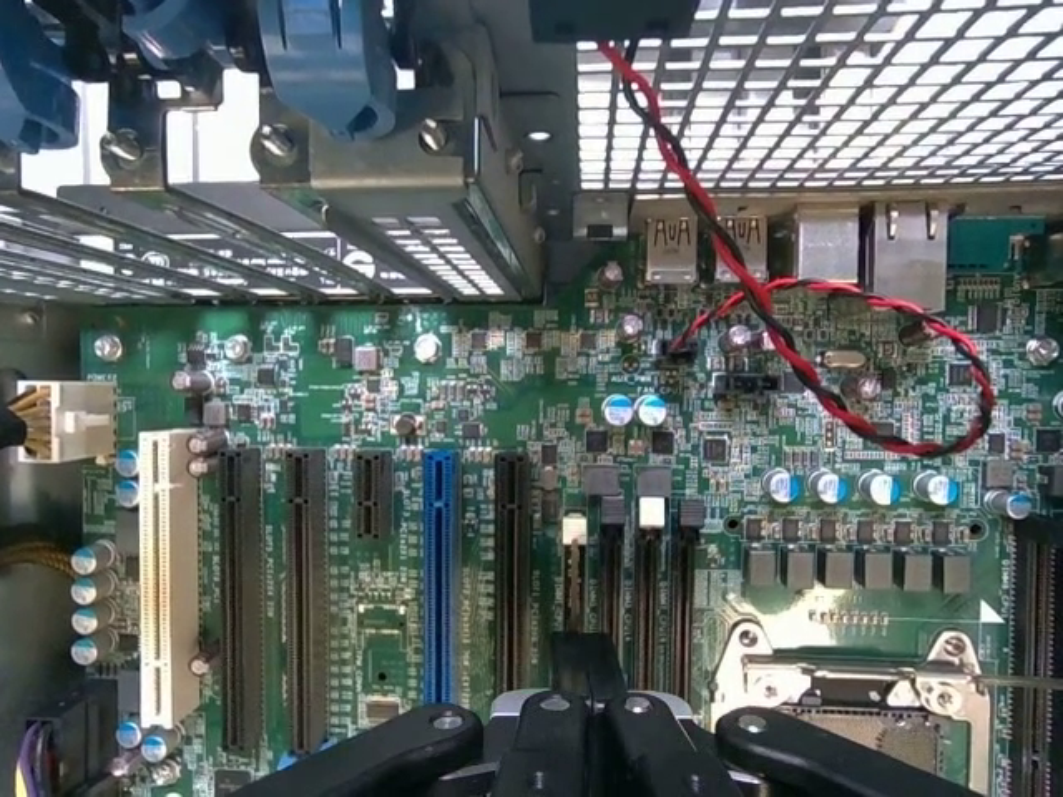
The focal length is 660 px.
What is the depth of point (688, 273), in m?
0.170
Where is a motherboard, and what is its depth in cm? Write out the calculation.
Position in the image: (359, 505)
Edge pixels: (85, 518), (1007, 516)
Size in the image = sqrt((1007 - 85)^2 + (518 - 516)^2) = 922 px
Physical size ≈ 27.4 cm
Distance = focal length * physical size / size in the image = 660 * 27.4 / 922 = 19.6 cm
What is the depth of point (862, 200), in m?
0.152
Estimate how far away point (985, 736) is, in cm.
18.0
